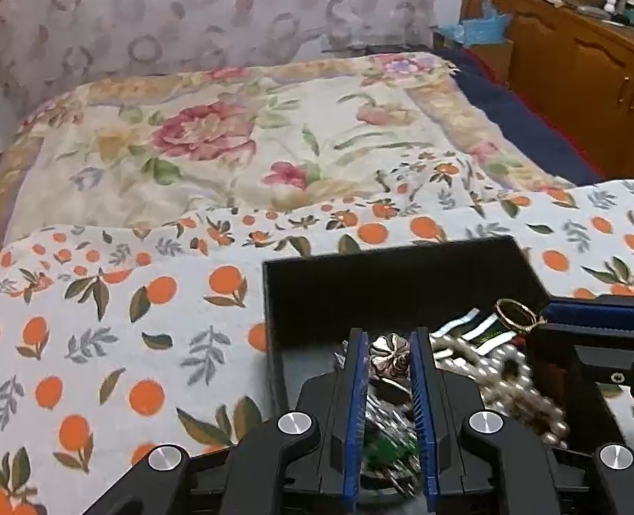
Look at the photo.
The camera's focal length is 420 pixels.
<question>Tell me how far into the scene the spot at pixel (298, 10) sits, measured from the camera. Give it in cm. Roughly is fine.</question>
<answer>173 cm</answer>
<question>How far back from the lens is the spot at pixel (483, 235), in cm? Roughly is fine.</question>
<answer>29 cm</answer>
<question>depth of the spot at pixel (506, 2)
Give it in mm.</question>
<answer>1538 mm</answer>
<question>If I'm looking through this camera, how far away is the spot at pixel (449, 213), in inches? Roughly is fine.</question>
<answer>12 in</answer>
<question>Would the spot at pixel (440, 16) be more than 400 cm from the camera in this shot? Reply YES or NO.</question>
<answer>NO</answer>
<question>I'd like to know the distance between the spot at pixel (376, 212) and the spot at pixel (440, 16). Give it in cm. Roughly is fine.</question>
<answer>177 cm</answer>
